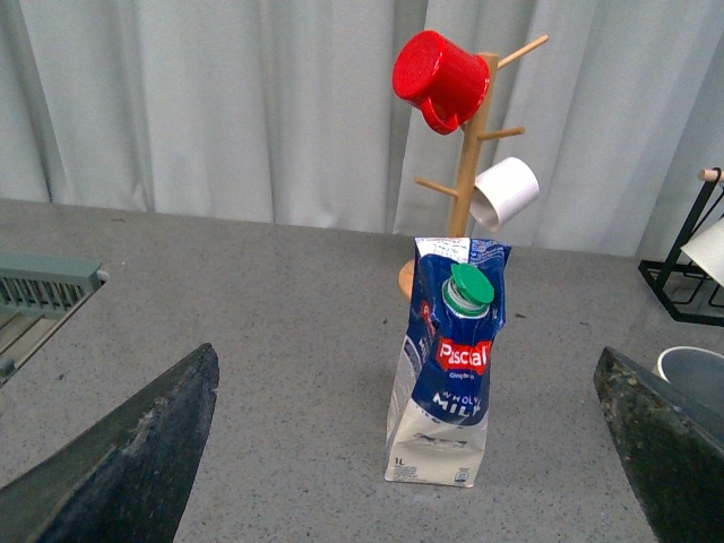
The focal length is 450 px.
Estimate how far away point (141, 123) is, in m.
0.685
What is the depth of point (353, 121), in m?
0.636
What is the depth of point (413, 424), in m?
0.319
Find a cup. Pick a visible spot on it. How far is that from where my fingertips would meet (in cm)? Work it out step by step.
Where the fingertips would meet: pixel (407, 361), depth: about 10.2 cm
Cup: pixel (444, 79), depth: about 41.0 cm
Forward = object depth - fingertip depth = 41.0 - 10.2 = 30.8 cm
Right of the fingertips: about 6.5 cm
Down from the fingertips: about -20.0 cm
Straight-line distance = sqrt(forward^2 + right^2 + down^2) = sqrt(30.8^2 + 6.5^2 + (-20.0)^2) = 37.3 cm
